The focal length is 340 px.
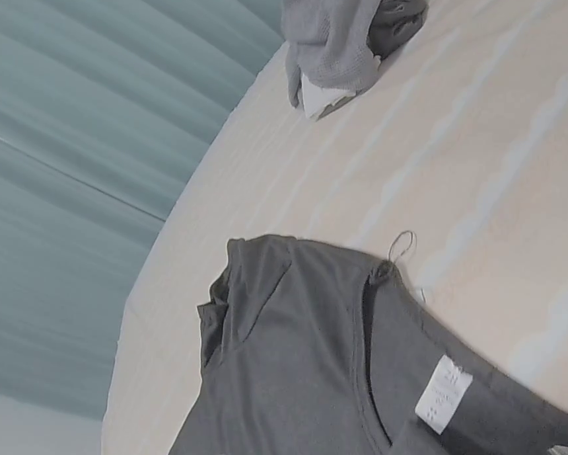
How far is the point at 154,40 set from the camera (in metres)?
1.385

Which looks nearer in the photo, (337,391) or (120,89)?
(337,391)

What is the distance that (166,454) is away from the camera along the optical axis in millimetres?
395

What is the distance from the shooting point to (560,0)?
18.9cm

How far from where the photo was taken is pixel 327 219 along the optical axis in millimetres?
304

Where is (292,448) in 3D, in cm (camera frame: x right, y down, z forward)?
(-0.1, 14.4, 20.1)

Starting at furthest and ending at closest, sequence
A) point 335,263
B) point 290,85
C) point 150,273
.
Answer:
point 150,273
point 290,85
point 335,263

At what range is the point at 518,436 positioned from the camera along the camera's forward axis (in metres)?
0.094

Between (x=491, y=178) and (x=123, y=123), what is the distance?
63.57 inches

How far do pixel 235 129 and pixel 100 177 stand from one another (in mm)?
920

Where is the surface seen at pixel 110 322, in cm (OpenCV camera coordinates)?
(-102.0, 50.1, 190.6)

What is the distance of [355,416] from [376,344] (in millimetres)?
43

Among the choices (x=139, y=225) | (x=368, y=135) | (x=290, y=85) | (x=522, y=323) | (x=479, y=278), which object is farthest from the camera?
(x=139, y=225)

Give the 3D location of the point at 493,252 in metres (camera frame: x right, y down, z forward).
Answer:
(0.105, 0.010, 0.152)

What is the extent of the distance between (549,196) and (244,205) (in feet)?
1.447

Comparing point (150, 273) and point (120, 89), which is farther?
point (120, 89)

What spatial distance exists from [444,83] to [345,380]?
24.4cm

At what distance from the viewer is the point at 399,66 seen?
0.339m

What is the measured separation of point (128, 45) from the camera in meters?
1.368

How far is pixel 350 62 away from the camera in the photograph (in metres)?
0.348

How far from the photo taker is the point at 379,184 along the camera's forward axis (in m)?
0.265

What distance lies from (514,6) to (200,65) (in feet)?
4.730

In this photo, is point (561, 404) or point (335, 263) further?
point (335, 263)
